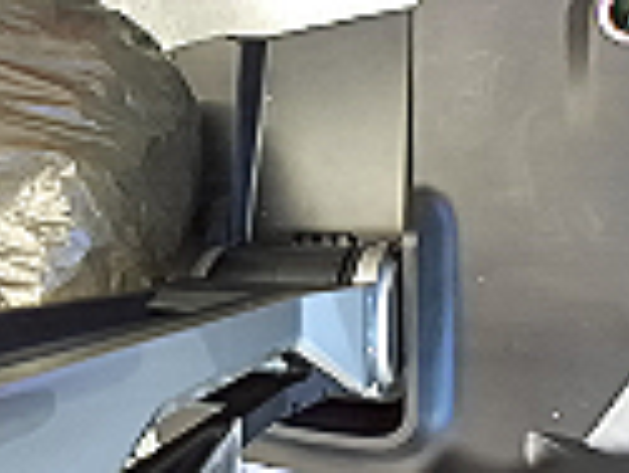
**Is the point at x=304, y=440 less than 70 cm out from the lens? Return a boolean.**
True

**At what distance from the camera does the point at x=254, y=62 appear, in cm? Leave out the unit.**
51.9

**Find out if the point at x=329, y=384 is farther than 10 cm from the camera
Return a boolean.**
True

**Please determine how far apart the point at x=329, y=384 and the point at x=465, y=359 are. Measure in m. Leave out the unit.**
0.113

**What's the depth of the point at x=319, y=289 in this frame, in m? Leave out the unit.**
0.304

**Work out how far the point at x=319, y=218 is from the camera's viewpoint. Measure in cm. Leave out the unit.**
48.0

